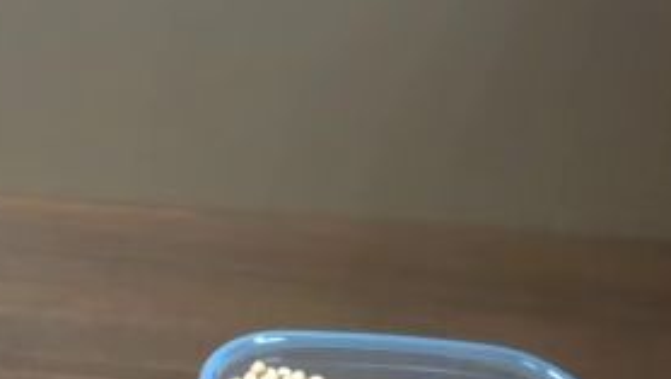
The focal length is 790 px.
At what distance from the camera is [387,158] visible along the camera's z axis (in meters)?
0.634

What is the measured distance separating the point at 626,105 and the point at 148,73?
1.183ft

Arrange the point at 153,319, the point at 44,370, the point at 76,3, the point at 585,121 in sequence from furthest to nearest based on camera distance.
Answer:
1. the point at 585,121
2. the point at 76,3
3. the point at 153,319
4. the point at 44,370

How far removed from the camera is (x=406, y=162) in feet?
2.092

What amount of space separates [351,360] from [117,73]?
33.5cm

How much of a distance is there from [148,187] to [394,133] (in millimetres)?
197

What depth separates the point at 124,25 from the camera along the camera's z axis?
0.565 m

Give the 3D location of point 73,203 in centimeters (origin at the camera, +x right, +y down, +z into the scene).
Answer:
(-21.0, 1.1, 60.4)

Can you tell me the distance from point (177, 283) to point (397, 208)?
0.213 metres

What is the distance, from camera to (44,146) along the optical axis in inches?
23.32

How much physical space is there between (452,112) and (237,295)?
229 millimetres

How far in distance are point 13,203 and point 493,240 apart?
1.247 feet

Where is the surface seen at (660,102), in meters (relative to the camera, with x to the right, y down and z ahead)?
(0.237, -0.064, 0.645)

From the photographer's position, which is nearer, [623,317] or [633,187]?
[623,317]

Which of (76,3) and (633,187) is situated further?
(633,187)

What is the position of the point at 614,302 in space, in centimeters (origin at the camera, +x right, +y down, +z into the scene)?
(18.5, 7.9, 57.3)

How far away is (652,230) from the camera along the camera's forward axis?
68.8cm

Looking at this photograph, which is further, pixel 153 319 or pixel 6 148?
pixel 6 148

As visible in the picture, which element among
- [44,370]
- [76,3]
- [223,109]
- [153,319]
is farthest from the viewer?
[223,109]

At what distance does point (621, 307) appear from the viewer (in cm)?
57.0

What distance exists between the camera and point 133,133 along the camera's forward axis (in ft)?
1.962

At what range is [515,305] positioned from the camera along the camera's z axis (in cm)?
54.9

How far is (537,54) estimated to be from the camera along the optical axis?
0.616m
